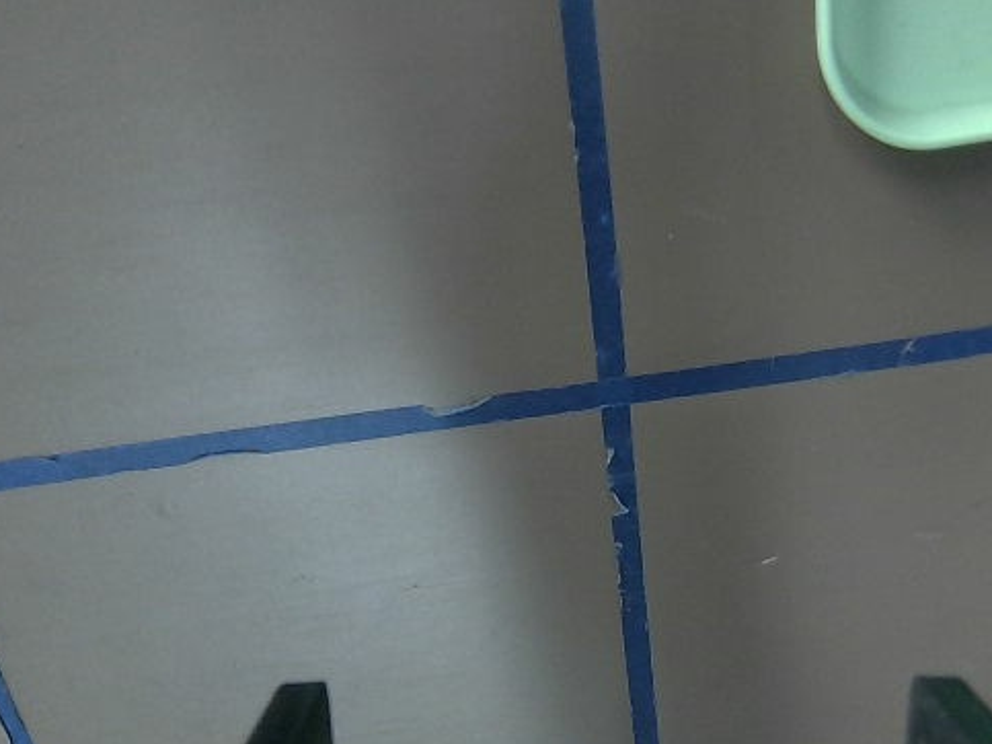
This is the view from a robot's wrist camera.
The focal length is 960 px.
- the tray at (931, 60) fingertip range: 23.0 cm
